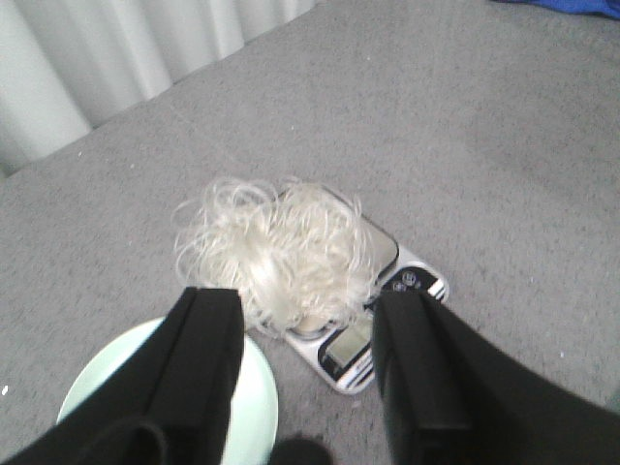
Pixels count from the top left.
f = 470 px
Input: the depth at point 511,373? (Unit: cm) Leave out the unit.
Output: 7.8
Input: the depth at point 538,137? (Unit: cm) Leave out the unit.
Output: 58.8
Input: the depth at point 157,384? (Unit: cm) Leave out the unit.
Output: 8.0
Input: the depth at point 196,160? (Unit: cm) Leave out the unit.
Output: 60.3
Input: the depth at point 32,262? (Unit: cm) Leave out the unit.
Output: 52.2
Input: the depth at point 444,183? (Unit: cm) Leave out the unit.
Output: 55.2
